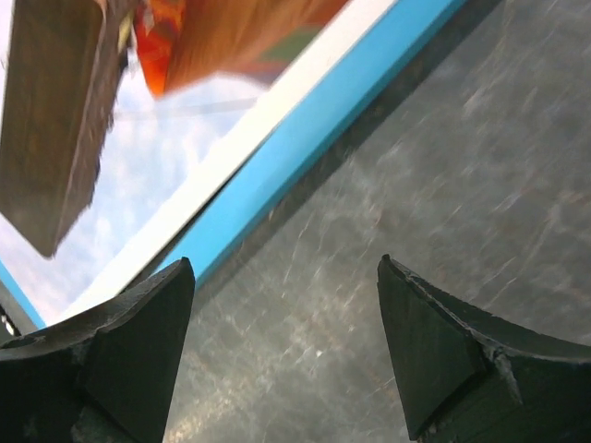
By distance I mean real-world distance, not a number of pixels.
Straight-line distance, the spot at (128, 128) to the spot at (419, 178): 15.4 centimeters.
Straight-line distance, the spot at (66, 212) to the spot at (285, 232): 13.6 centimeters.
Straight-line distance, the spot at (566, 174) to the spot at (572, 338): 7.1 centimeters.
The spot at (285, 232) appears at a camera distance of 21.1 centimeters.
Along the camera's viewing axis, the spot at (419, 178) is 18.4 centimeters out.
